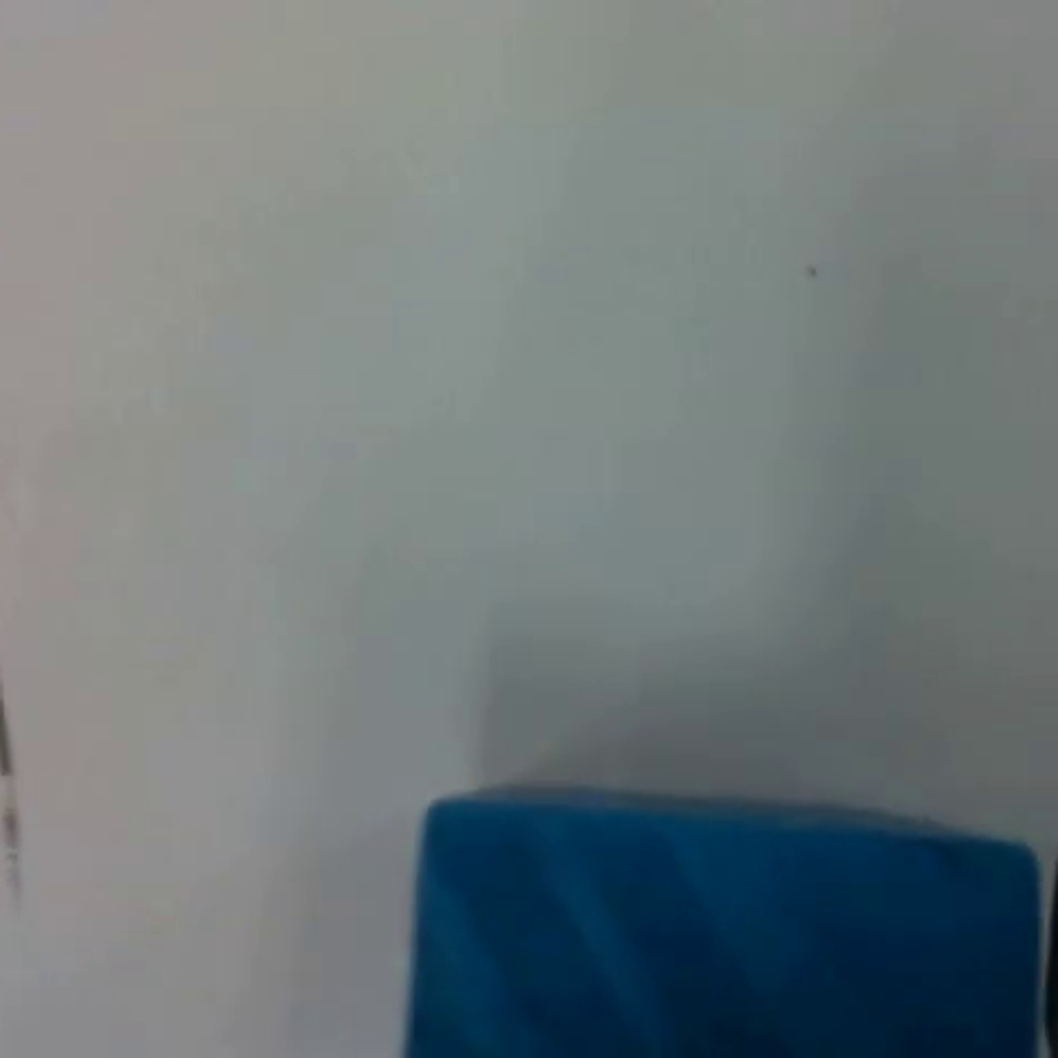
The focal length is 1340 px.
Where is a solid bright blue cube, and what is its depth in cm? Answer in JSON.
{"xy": [591, 924], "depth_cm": 10.9}
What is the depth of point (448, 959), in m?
0.11
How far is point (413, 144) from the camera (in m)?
0.17
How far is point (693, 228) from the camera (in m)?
0.17
